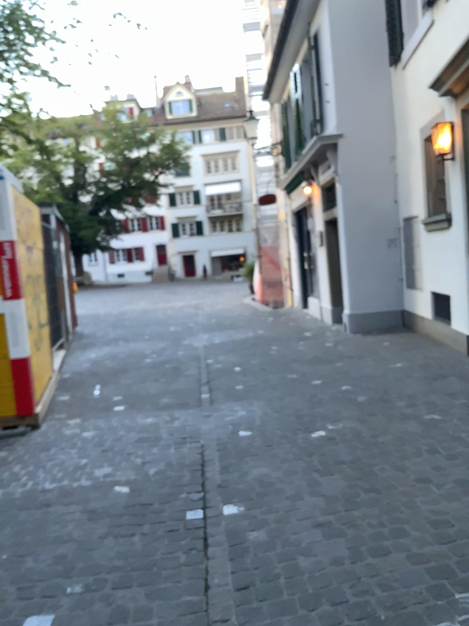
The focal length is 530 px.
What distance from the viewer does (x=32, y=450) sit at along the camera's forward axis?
3.97 m

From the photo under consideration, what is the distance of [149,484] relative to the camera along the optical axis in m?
3.20

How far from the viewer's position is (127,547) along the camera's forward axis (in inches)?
98.2

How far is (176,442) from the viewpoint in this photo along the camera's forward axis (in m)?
3.91

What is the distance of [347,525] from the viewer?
2.45m

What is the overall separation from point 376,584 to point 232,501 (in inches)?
40.0

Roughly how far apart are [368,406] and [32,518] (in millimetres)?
2529

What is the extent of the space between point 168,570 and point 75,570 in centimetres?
42

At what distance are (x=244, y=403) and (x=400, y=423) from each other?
156 cm

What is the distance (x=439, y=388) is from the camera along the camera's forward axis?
14.2 ft

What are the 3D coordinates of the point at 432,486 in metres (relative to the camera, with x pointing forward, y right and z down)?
(2.70, 1.02, 0.92)

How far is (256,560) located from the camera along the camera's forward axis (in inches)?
90.4

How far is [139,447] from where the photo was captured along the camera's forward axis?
12.7 ft

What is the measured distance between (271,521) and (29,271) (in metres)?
3.32

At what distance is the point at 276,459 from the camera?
335cm

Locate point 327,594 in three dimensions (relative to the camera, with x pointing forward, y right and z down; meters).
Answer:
(1.99, 0.35, 1.09)

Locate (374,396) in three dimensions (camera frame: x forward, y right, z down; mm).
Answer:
(4348, 1157, 741)
